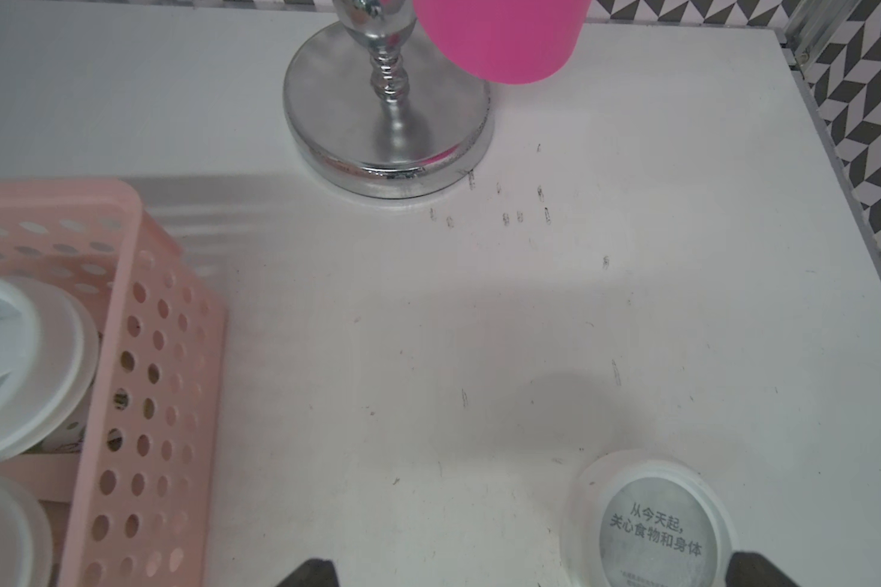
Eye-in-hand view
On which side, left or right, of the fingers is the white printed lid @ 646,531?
Right.
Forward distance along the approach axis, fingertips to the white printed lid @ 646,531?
58 millimeters.
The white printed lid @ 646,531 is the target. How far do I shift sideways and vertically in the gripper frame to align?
56 millimeters right; 58 millimeters down.
